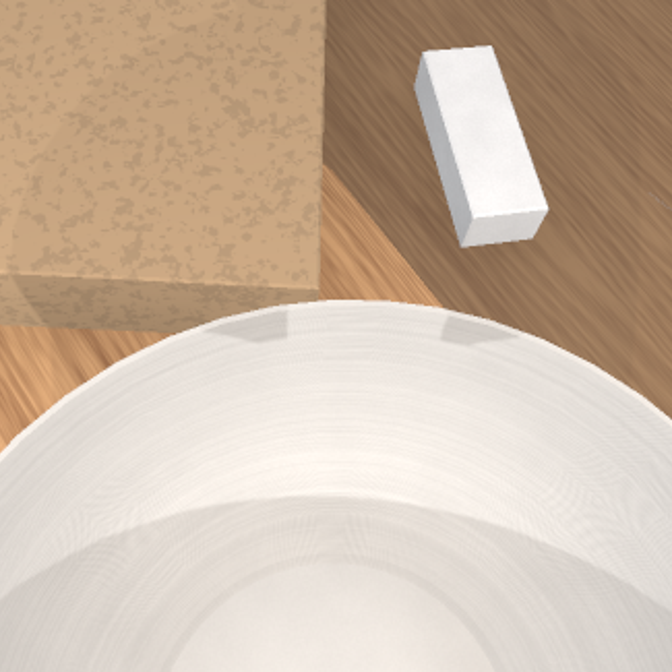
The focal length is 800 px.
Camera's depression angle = 63 deg
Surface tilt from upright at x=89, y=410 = 2 deg
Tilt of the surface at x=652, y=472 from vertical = 6 deg
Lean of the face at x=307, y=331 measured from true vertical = 2 deg
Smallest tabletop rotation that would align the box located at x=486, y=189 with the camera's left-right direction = 79 deg
